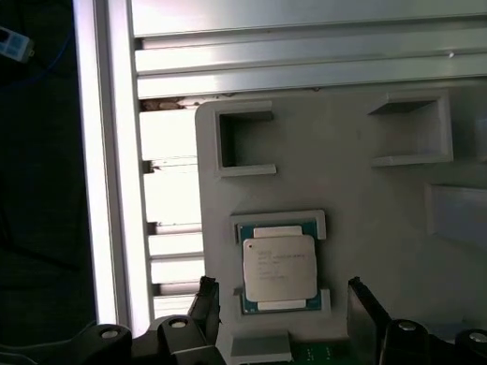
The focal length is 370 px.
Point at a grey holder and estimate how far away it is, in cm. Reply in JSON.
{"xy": [414, 118], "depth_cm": 22.7}
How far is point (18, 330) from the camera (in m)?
1.082
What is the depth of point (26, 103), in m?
1.063
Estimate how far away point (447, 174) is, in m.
0.233
